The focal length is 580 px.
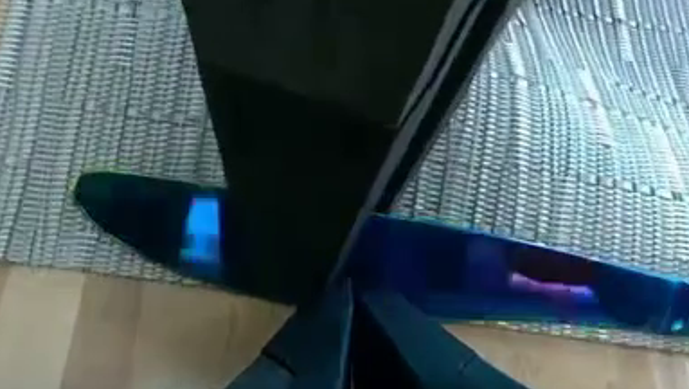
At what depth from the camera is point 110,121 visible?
116 millimetres

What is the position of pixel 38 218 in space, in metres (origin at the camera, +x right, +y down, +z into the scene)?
(-0.057, 0.005, 0.106)

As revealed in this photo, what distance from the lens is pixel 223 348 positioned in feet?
0.34

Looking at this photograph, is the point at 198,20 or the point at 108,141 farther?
the point at 108,141

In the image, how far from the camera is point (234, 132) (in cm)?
7.2

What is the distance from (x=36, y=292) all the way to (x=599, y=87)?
0.13 m

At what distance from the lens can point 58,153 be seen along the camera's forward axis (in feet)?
0.37

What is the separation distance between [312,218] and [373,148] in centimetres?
1.5

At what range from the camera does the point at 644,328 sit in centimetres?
11.2

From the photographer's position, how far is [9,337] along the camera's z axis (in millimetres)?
98

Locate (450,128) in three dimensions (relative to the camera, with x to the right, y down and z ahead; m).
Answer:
(0.022, -0.014, 0.124)

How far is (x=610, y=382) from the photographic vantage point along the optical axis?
0.11 m

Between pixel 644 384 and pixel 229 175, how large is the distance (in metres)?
0.09

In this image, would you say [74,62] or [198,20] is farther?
[74,62]

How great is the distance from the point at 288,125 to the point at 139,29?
7.4 cm

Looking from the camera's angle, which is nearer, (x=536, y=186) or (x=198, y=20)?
(x=198, y=20)

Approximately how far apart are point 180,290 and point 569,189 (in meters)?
0.08

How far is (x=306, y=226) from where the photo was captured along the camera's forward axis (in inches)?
3.07

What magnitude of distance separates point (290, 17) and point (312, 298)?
48mm

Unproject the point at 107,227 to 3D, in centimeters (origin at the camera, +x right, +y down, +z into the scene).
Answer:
(-4.3, 0.6, 10.3)

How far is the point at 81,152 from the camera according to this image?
113mm
